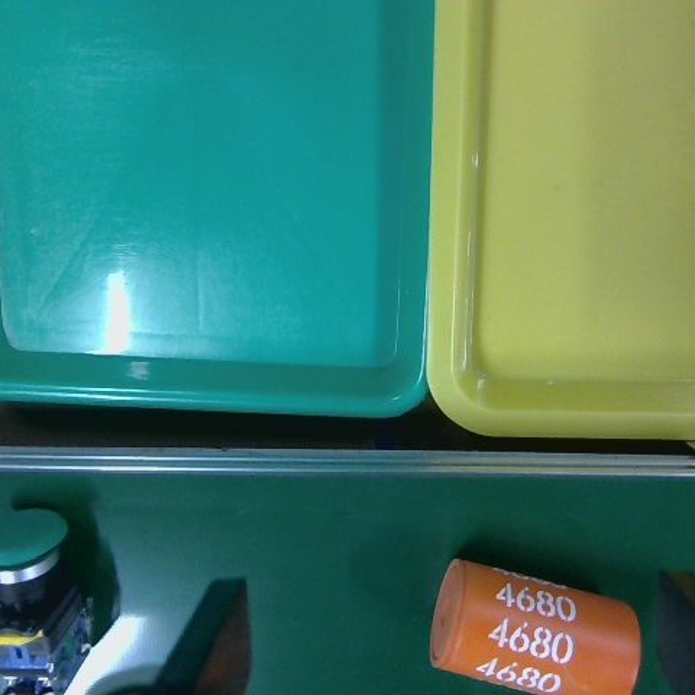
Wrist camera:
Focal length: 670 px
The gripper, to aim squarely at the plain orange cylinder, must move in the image down.
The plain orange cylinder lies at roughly twenty-eight centimetres from the camera.
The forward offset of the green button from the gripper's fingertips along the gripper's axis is thirteen centimetres.
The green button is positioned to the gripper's left.
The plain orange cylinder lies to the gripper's right.
